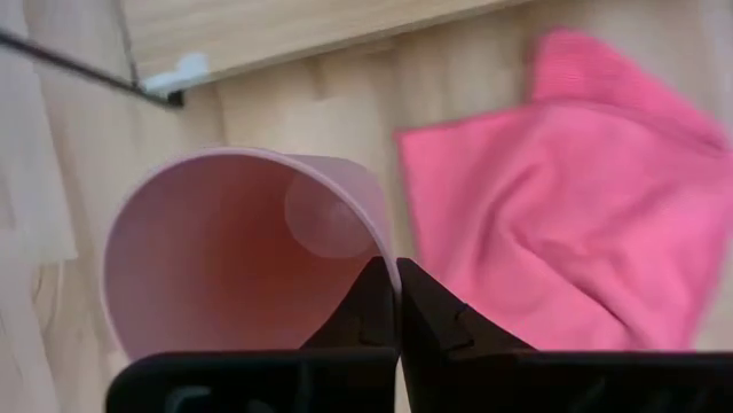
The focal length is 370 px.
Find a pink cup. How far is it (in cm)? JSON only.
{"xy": [202, 280], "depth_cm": 12.4}
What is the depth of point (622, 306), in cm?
25.4
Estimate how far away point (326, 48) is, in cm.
23.4
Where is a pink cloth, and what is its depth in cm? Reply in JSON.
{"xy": [570, 194], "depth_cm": 24.9}
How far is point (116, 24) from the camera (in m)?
0.28
